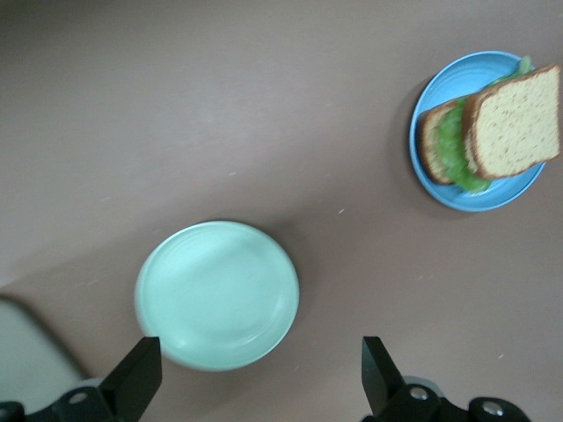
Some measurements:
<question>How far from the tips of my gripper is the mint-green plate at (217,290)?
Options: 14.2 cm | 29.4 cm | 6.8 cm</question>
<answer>29.4 cm</answer>
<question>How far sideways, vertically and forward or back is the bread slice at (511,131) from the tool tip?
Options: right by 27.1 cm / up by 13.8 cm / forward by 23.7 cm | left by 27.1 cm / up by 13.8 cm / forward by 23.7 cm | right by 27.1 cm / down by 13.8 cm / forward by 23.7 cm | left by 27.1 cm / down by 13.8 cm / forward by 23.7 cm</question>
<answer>right by 27.1 cm / up by 13.8 cm / forward by 23.7 cm</answer>
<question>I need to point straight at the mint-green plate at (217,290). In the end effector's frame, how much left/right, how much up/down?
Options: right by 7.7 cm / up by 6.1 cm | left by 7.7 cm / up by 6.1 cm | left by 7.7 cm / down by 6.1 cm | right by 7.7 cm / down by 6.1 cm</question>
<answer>left by 7.7 cm / down by 6.1 cm</answer>
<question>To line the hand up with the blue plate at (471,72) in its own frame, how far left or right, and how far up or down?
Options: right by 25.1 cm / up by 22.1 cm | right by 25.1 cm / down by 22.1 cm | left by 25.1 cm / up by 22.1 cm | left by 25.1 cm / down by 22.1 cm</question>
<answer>right by 25.1 cm / up by 22.1 cm</answer>
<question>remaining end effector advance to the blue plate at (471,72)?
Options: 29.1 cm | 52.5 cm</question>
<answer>29.1 cm</answer>
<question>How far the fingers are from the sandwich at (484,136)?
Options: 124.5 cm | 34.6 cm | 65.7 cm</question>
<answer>34.6 cm</answer>
